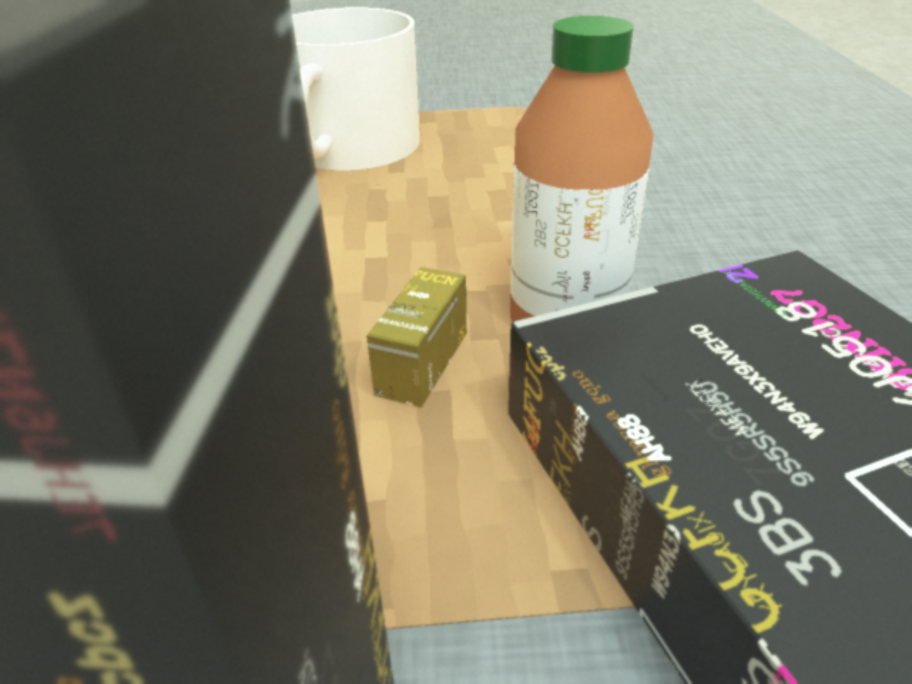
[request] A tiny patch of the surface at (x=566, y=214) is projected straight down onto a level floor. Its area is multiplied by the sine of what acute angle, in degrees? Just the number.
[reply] 0
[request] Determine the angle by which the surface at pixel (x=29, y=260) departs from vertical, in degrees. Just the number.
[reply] 0
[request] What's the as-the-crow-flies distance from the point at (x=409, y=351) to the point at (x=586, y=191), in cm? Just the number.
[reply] 9.4
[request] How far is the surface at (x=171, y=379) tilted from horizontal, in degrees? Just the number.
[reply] 90
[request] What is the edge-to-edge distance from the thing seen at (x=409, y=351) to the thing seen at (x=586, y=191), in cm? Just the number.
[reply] 2.3
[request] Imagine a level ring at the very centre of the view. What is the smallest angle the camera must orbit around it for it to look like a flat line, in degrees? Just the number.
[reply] 38
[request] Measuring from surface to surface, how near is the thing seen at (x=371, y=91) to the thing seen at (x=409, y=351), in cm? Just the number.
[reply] 16.9
